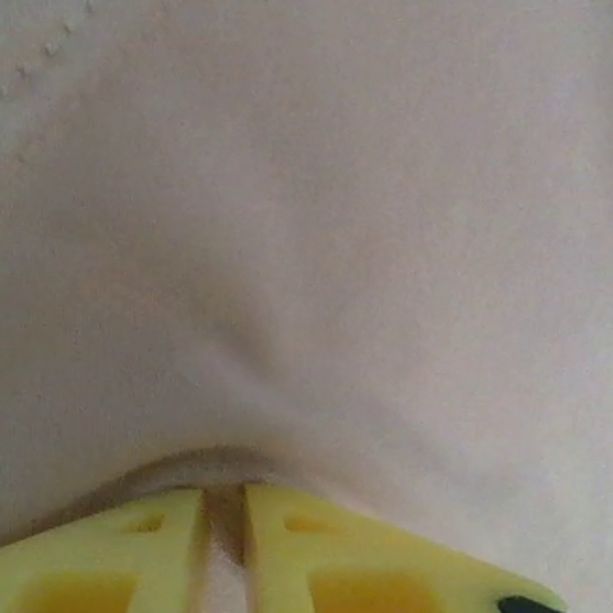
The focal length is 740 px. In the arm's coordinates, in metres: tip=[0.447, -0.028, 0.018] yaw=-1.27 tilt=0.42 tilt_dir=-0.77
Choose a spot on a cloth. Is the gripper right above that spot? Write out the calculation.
Cloth: at (327, 143)
Where the gripper would land: (213, 515)
Offset right in the picture ≈ 0.016 m
Offset up in the picture ≈ 0.047 m
Picture right, in the arm's axes = (cos(yaw), sin(yaw)) = (cos(-1.27), sin(-1.27)) = (0.296, -0.955)
Picture up, in the arm's axes = (-sin(yaw), cos(yaw)) = (0.955, 0.296)
Move = offset right × picture right + offset up × picture up = 0.016 × (0.296, -0.955) + 0.047 × (0.955, 0.296) = (0.050, -0.001) m
Goal = tip + move = (0.447, -0.028) + (0.050, -0.001) = (0.497, -0.029) m
Length of the move = √(0.050² + (-0.001)²) = 0.050 m
Lined up (within 0.02 m)? 0.050 ≥ 0.02, so no
